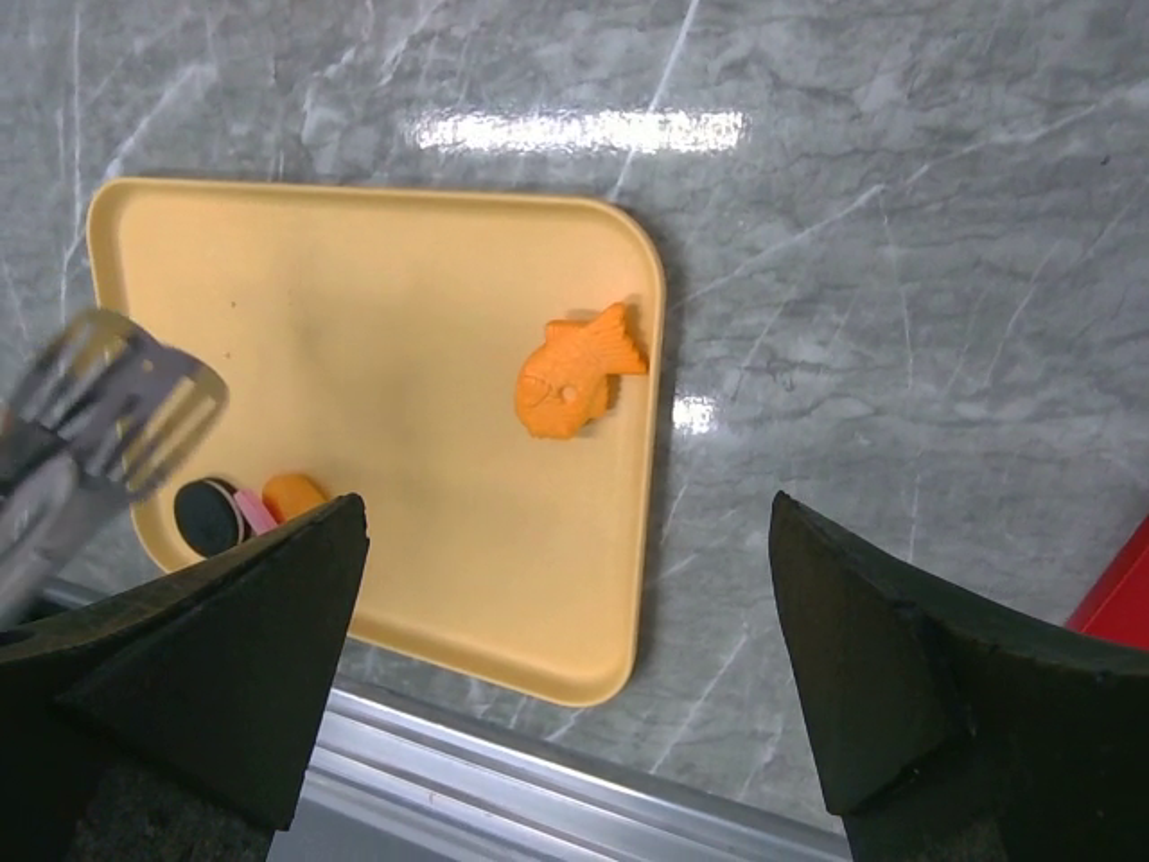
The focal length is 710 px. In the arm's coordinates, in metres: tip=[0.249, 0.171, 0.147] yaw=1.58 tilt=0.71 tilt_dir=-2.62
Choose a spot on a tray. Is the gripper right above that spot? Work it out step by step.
Tray: at (368, 322)
Spot straight below the gripper: (717, 387)
Error right in the image: about -0.159 m
Error up in the image: about 0.017 m
Image right, in the arm's axes = (cos(yaw), sin(yaw)) = (cos(1.58), sin(1.58)) = (-0.009, 1.000)
Image up, in the arm's axes = (-sin(yaw), cos(yaw)) = (-1.000, -0.009)
Move = error right * image right + error up * image up = -0.159 * (-0.009, 1.000) + 0.017 * (-1.000, -0.009) = (-0.016, -0.159) m
Goal = tip + move = (0.249, 0.171) + (-0.016, -0.159) = (0.233, 0.012) m
Distance to move = sqrt((-0.016)^2 + (-0.159)^2) = 0.160 m
Lined up (within 0.02 m)? 0.160 >= 0.02, so no
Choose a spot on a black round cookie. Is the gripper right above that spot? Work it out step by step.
Black round cookie: at (209, 519)
Spot straight below the gripper: (717, 387)
Error right in the image: about -0.269 m
Error up in the image: about -0.093 m
Image right, in the arm's axes = (cos(yaw), sin(yaw)) = (cos(1.58), sin(1.58)) = (-0.009, 1.000)
Image up, in the arm's axes = (-sin(yaw), cos(yaw)) = (-1.000, -0.009)
Move = error right * image right + error up * image up = -0.269 * (-0.009, 1.000) + (-0.093) * (-1.000, -0.009) = (0.095, -0.268) m
Goal = tip + move = (0.249, 0.171) + (0.095, -0.268) = (0.344, -0.097) m
Distance to move = sqrt(0.095^2 + (-0.268)^2) = 0.284 m
Lined up (within 0.02 m)? 0.284 >= 0.02, so no
